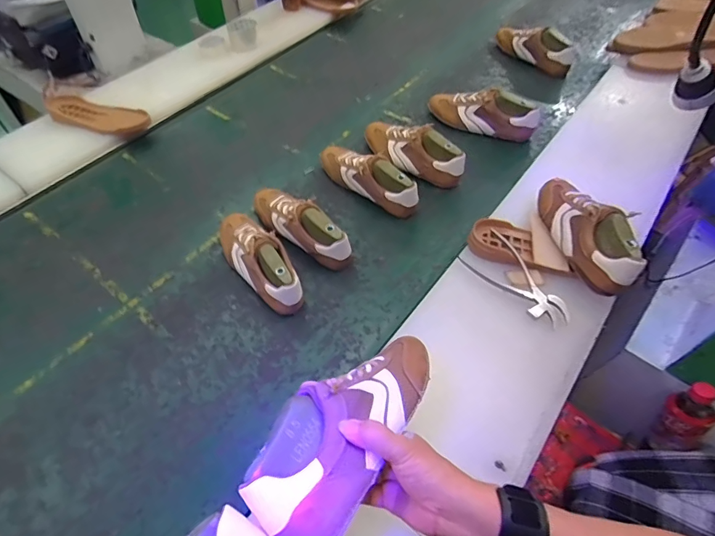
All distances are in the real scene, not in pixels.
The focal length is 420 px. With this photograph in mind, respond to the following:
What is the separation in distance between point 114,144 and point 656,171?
1322 mm

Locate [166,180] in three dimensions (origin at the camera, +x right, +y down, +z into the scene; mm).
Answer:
(-468, -214, 992)

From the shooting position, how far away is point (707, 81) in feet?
1.981

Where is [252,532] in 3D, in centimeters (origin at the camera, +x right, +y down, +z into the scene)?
(-8.3, 20.7, 32.5)

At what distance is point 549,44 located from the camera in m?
1.325

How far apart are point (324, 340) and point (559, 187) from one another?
1.698 ft

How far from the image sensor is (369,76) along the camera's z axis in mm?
1317

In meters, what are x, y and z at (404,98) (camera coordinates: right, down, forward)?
(0.130, -0.489, 1.243)

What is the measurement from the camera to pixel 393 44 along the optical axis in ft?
4.609

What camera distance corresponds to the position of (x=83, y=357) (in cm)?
68.7

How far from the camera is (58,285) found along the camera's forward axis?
0.775 m

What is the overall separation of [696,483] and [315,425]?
684mm

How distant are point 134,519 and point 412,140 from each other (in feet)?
2.866

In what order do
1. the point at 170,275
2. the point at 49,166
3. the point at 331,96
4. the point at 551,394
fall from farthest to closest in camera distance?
the point at 331,96
the point at 49,166
the point at 170,275
the point at 551,394

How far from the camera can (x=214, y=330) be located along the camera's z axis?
74.1 cm

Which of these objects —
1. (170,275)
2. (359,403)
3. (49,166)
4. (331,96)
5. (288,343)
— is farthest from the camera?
(331,96)

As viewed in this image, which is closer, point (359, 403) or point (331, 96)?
point (359, 403)

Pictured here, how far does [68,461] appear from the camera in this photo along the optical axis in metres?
0.584

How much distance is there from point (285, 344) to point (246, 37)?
1.070 metres

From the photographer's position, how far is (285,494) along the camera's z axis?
33.3 cm

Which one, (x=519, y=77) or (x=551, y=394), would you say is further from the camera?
(x=519, y=77)

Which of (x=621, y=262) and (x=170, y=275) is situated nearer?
(x=621, y=262)

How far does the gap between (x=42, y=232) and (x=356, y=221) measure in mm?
685
